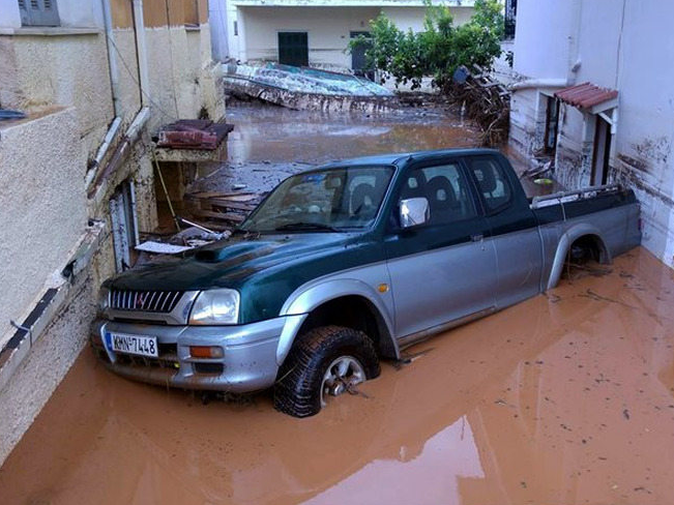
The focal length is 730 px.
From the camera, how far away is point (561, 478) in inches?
165

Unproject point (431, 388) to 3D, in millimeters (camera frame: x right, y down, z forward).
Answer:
(709, 1023, 5405)

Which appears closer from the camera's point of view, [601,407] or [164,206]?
[601,407]

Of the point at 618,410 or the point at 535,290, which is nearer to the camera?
the point at 618,410

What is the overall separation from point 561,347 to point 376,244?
198 cm

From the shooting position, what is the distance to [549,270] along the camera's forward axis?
6.92 metres

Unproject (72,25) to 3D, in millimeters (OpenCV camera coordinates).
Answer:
(-2619, -2259, 7403)

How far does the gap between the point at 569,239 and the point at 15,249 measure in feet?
16.3

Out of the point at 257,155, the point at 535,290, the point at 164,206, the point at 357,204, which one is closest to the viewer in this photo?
the point at 357,204

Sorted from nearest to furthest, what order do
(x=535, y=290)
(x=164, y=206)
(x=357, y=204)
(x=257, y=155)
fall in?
(x=357, y=204), (x=535, y=290), (x=164, y=206), (x=257, y=155)

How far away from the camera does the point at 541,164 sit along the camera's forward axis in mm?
13858

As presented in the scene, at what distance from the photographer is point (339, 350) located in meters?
4.97

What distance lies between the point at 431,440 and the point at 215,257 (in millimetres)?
2002

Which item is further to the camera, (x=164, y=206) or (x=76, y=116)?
(x=164, y=206)

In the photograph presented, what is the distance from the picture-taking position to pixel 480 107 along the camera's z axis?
21668mm

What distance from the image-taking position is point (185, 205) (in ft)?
38.1

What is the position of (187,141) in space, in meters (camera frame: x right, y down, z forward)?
(-1.94, -1.45, 9.60)

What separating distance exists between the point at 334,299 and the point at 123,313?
57.5 inches

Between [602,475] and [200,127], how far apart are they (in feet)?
25.0

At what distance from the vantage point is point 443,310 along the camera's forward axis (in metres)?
5.85

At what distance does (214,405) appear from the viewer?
5.16 m

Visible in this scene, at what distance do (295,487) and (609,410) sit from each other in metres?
2.26

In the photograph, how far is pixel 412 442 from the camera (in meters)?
4.76
